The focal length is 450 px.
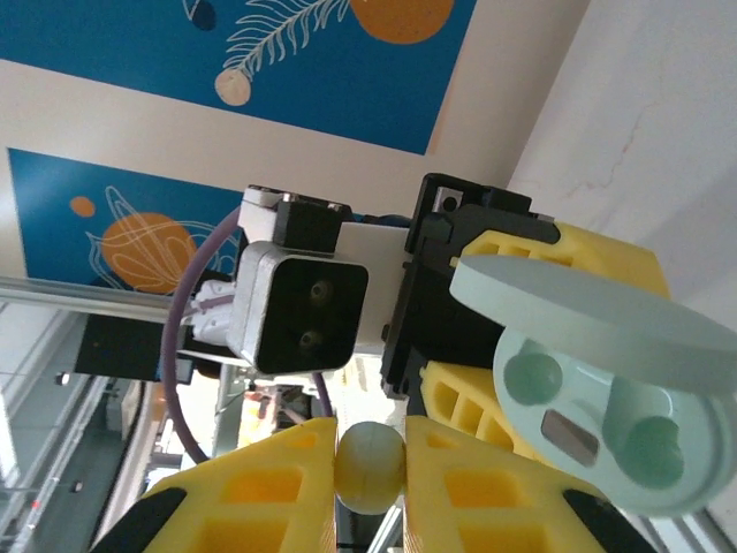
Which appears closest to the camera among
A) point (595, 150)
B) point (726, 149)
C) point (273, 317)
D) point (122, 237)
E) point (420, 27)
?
point (273, 317)

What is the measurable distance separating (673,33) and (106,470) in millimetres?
5146

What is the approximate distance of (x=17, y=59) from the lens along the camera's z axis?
0.597m

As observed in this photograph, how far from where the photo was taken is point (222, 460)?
7.1 cm

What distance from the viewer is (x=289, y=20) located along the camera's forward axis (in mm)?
605

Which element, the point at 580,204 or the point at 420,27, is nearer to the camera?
the point at 580,204

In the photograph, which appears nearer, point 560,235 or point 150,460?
point 560,235

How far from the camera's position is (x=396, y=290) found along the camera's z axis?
0.641 ft

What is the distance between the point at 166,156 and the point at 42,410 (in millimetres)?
4438

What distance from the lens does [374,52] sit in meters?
0.639

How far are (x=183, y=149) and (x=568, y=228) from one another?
67.5cm

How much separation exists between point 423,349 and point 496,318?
0.087m

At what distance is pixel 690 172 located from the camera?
1.320 ft

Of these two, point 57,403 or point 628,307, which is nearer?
point 628,307

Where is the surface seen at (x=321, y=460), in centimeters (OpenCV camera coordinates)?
(-0.7, 2.9, 7.1)

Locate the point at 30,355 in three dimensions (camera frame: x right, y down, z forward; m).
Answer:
(-3.061, 0.738, 4.088)

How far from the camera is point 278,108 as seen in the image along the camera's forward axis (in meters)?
0.667

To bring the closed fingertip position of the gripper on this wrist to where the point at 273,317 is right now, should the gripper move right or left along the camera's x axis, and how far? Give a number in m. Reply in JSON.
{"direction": "left", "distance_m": 0.031}

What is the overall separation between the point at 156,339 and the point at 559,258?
37.45 inches

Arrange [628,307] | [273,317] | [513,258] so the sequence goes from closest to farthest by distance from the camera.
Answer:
[628,307] < [513,258] < [273,317]

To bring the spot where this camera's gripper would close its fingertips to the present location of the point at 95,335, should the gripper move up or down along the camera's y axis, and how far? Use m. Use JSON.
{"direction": "down", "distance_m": 0.090}

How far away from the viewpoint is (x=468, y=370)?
15.9 cm

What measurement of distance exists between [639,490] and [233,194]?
2.340ft

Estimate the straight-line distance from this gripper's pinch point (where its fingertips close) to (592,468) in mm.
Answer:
53

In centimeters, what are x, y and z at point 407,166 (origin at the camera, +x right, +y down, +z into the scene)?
(6.9, -17.7, 73.8)

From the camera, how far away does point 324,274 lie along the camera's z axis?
15.3 centimetres

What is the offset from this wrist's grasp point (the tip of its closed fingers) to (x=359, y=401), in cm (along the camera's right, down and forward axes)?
(-1.3, 25.2, 92.5)
